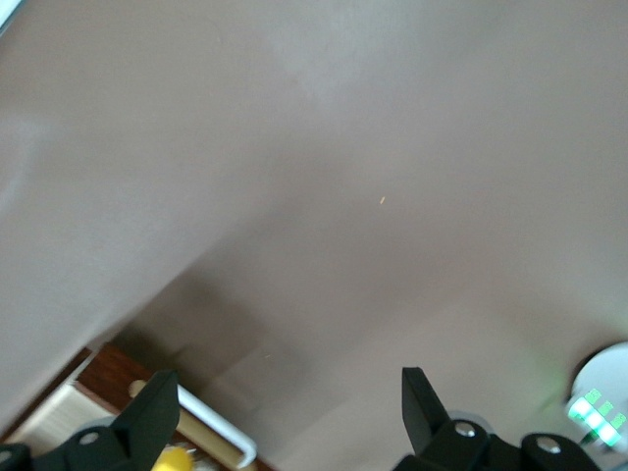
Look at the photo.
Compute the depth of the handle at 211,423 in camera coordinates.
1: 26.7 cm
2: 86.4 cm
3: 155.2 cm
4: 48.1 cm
4
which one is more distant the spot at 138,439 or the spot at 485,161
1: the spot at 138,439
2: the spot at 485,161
2
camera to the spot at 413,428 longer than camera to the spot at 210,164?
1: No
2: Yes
1
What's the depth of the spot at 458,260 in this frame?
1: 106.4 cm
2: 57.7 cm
2
